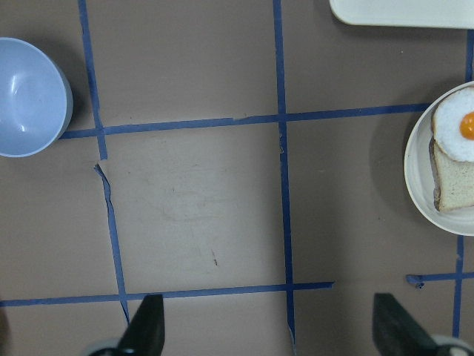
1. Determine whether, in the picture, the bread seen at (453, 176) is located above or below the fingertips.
above
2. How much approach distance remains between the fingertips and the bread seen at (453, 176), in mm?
around 287 millimetres
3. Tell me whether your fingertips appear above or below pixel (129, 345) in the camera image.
above
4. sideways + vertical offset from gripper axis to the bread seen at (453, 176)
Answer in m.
0.26 metres right; 0.03 metres up
